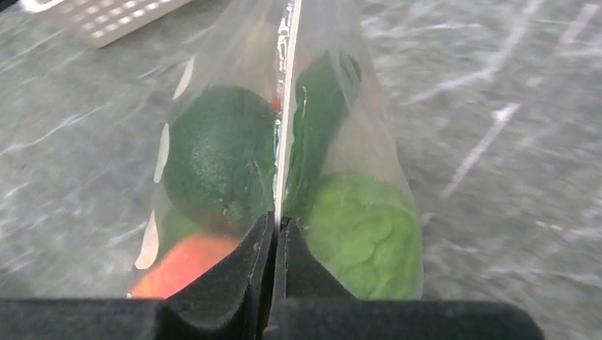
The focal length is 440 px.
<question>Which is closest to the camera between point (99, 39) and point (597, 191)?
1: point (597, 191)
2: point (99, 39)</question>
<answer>1</answer>
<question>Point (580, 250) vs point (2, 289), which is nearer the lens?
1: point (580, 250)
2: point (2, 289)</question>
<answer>1</answer>
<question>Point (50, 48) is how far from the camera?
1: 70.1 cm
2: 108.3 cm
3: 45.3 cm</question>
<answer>3</answer>
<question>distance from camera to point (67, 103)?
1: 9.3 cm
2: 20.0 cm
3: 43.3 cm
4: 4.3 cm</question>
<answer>3</answer>
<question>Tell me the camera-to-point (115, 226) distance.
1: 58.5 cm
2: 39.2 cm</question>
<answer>2</answer>
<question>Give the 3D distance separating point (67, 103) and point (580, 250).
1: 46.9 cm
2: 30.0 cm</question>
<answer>1</answer>
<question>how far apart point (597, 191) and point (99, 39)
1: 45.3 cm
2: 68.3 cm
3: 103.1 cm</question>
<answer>1</answer>
